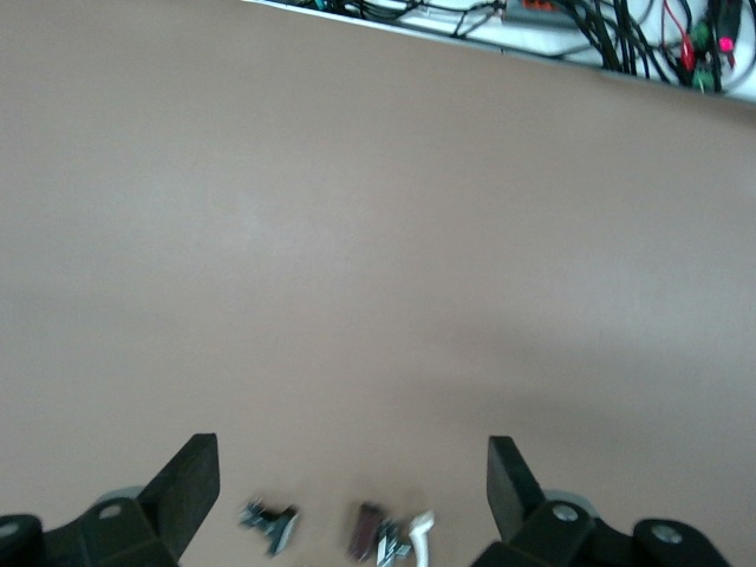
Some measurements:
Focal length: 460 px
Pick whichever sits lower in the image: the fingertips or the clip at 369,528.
The clip at 369,528.
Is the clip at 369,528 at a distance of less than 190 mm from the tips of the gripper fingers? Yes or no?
No.
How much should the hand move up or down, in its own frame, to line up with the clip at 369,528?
Down 260 mm.
